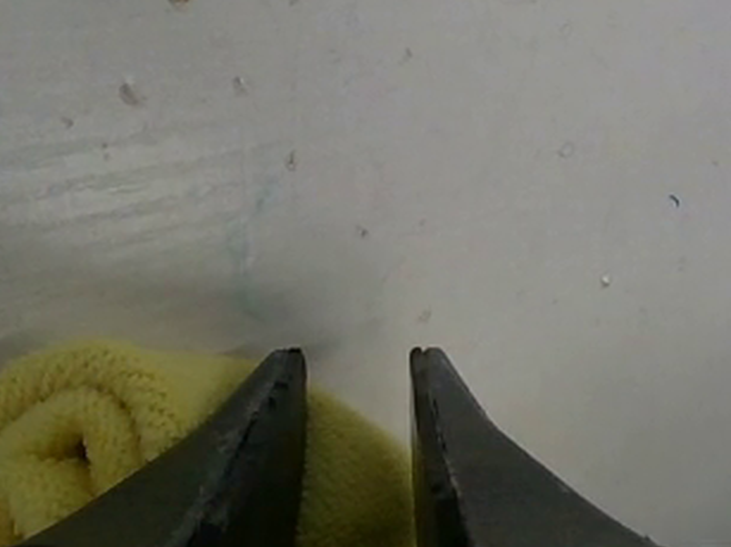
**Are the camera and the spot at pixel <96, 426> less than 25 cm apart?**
yes

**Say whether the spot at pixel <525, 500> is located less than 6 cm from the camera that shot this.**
no

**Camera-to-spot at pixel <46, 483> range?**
11.7 cm

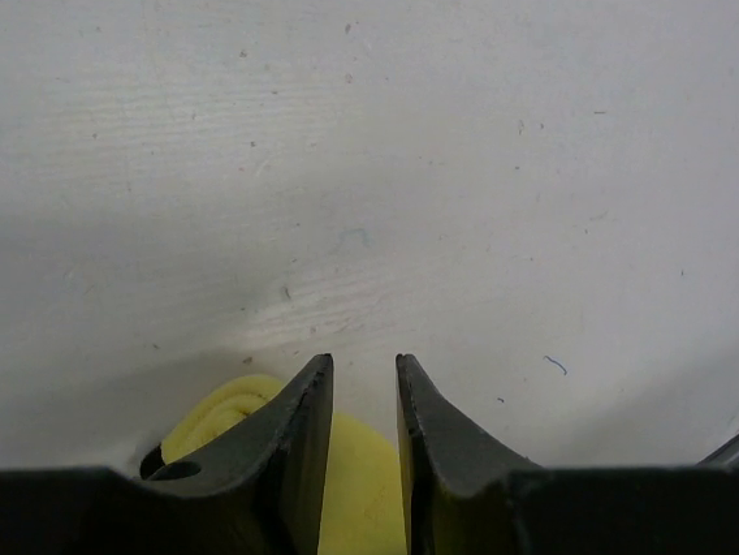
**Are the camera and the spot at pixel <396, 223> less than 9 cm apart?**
no

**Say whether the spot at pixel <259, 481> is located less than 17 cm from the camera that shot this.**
yes

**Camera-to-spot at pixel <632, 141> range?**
29.5 cm

